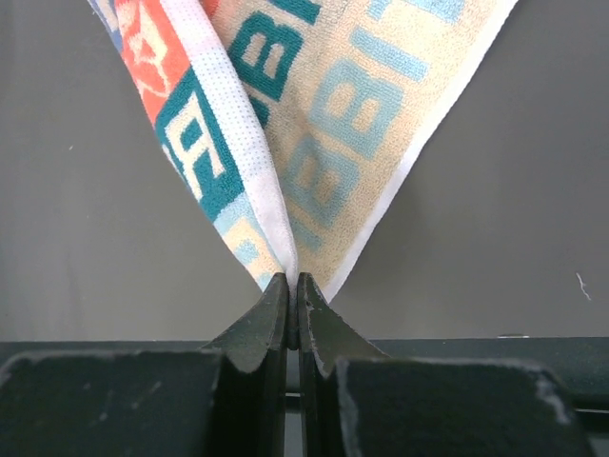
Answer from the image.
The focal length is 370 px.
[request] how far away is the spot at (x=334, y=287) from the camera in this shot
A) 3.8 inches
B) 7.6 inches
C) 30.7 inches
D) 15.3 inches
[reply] B) 7.6 inches
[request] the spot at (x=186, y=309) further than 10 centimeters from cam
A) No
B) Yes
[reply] B) Yes
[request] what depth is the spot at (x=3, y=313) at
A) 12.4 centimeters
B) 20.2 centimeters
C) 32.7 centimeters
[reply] C) 32.7 centimeters
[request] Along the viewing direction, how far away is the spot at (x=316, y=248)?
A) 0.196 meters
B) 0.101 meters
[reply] A) 0.196 meters
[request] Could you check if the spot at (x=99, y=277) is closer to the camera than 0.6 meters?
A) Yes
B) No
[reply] A) Yes
